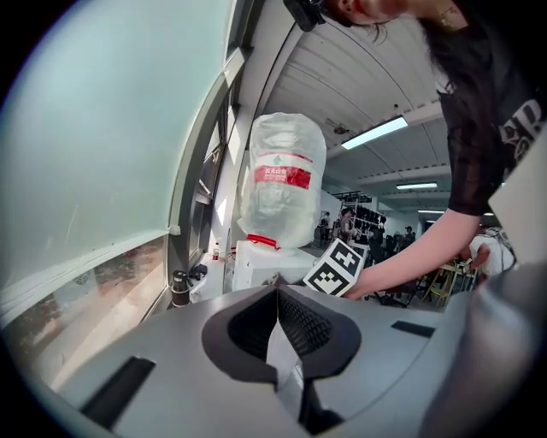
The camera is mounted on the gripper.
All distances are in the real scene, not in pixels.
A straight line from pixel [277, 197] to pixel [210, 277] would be 99.8 centimeters long.
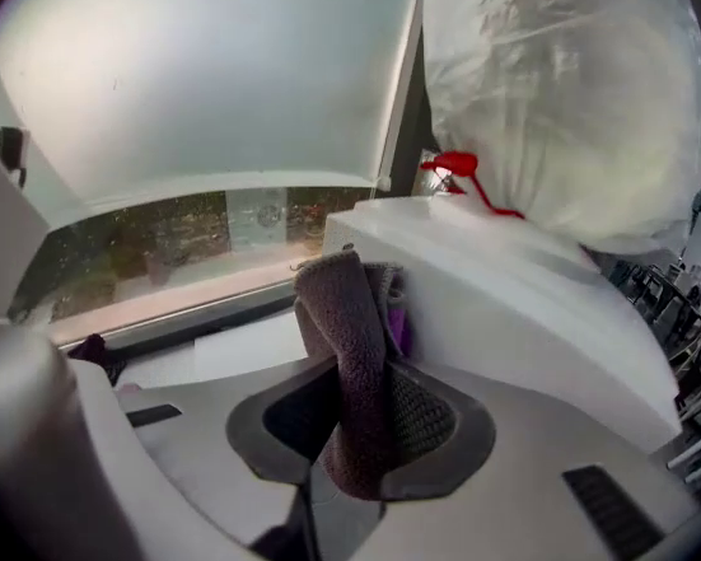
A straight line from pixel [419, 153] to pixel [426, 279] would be 67.7 centimeters long.
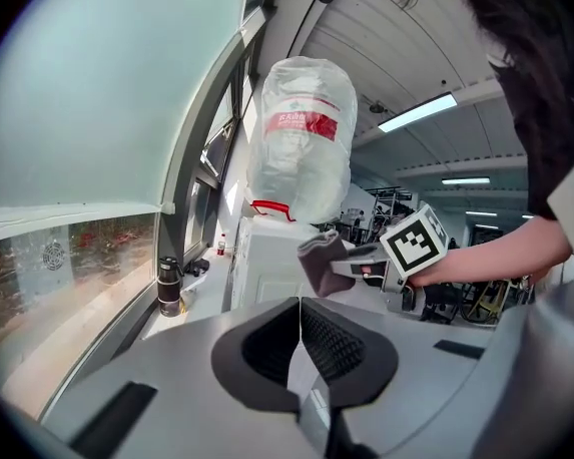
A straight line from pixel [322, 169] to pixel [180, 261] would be 79.7 centimeters long.
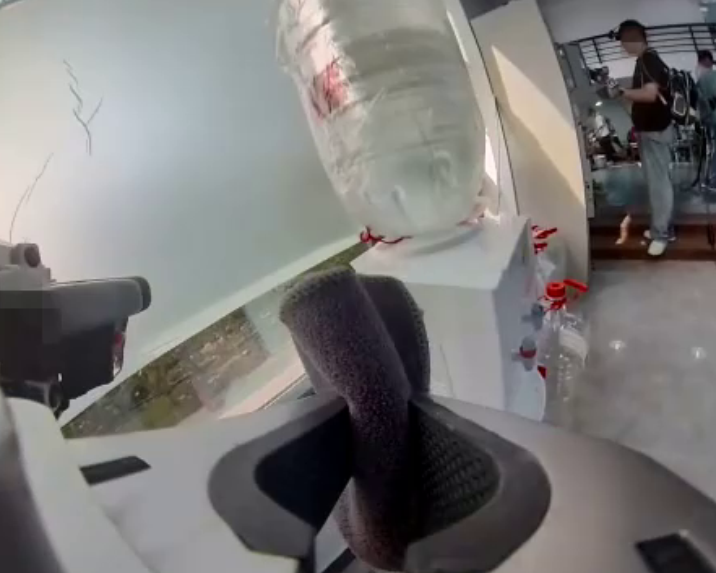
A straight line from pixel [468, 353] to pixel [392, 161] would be 26.0 centimeters long.
